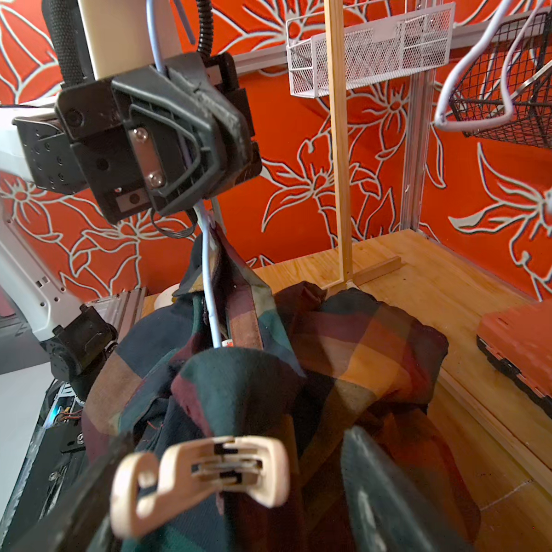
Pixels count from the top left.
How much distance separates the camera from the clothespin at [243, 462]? 0.09m
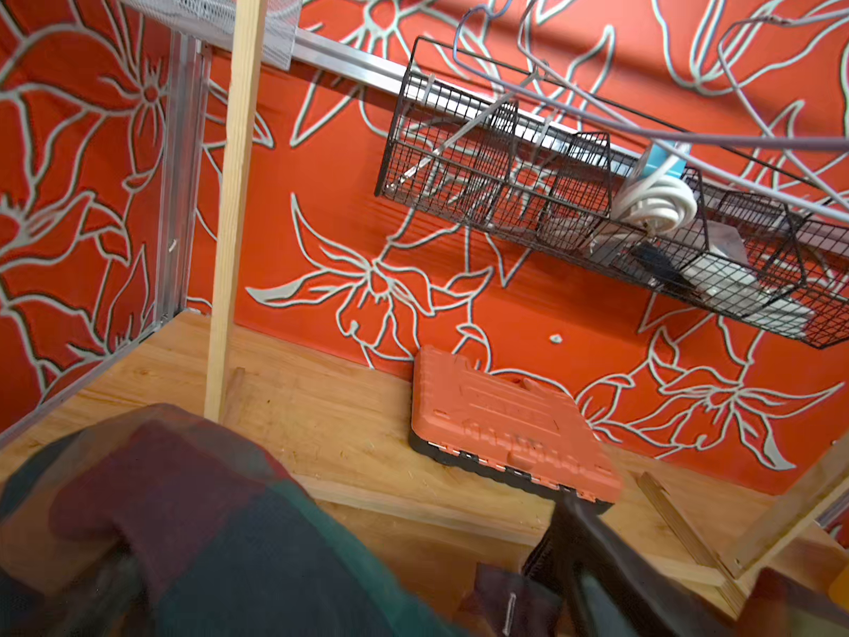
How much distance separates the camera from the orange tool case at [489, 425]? 0.45m
